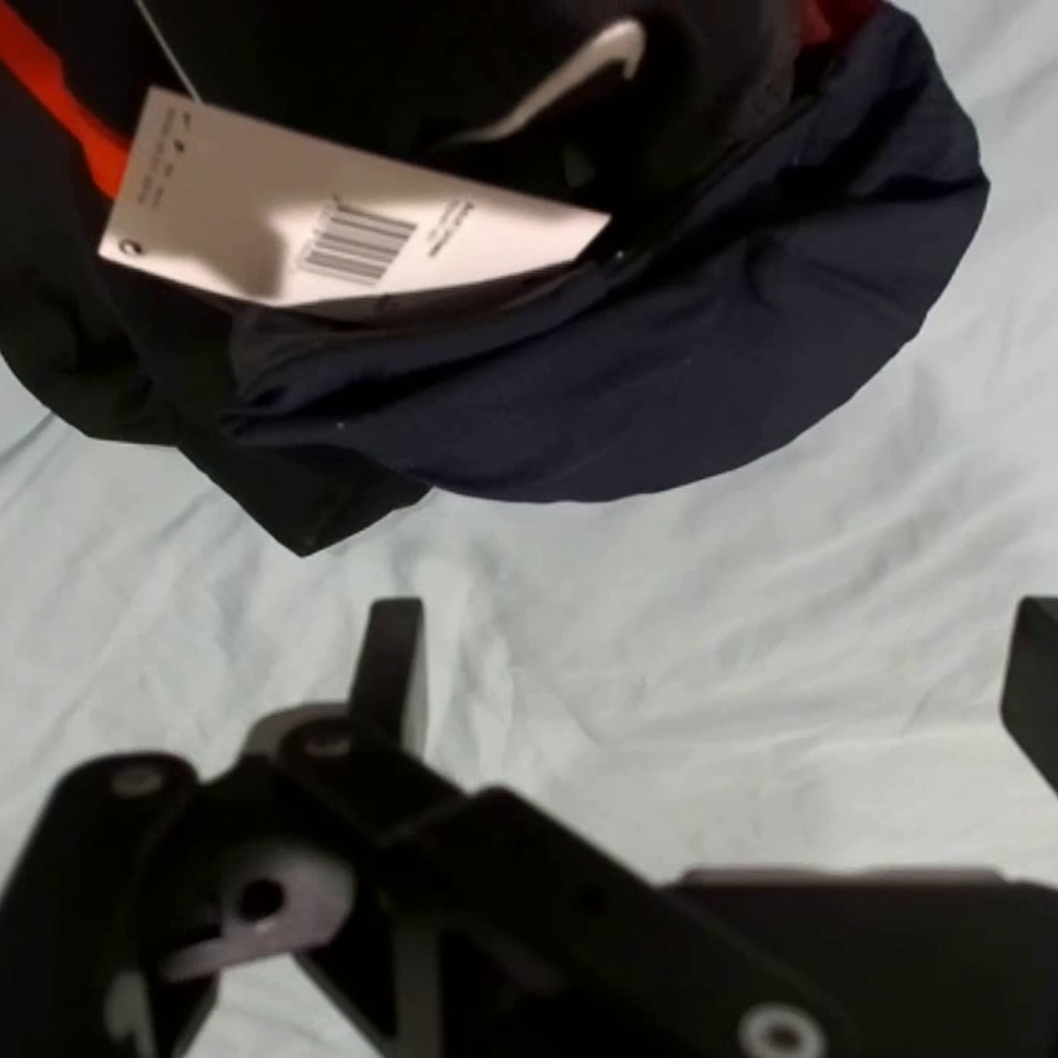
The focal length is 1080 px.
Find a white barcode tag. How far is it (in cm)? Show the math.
Position in the image: (275, 218)
Endpoints: (126, 174), (499, 279)
Span in the image = sqrt((499 - 126)^2 + (279 - 174)^2) = 387 px
Actual span: about 8.4 cm
Depth = focal length * actual span / span in the image = 1080 * 8.4 / 387 = 23.4 cm
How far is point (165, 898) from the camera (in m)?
0.098
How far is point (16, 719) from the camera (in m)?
0.540
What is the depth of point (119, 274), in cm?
34.2
